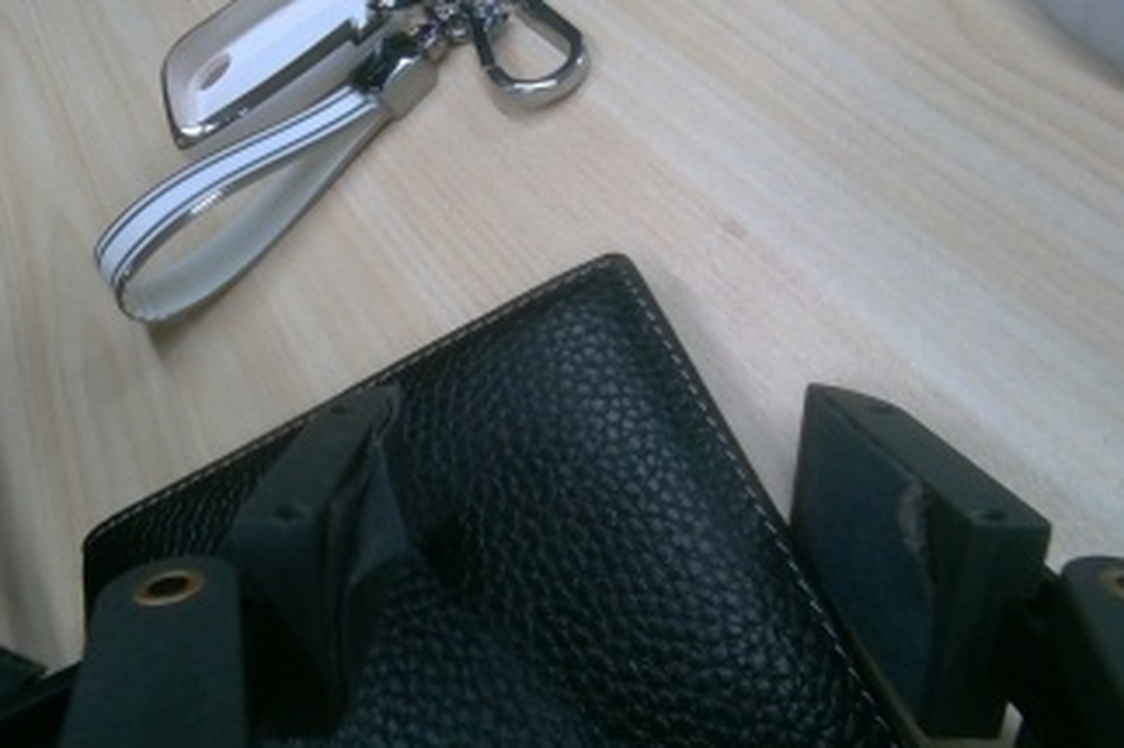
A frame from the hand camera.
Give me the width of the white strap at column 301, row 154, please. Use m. roughly 0.021 metres
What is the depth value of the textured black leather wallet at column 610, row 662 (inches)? I'd say 3.8 inches.
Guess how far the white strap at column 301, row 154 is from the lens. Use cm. Depth: 16.8 centimetres.
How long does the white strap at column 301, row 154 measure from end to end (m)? 0.069 metres end to end.
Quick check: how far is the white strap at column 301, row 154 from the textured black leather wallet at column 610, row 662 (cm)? Looks like 12.8 centimetres.
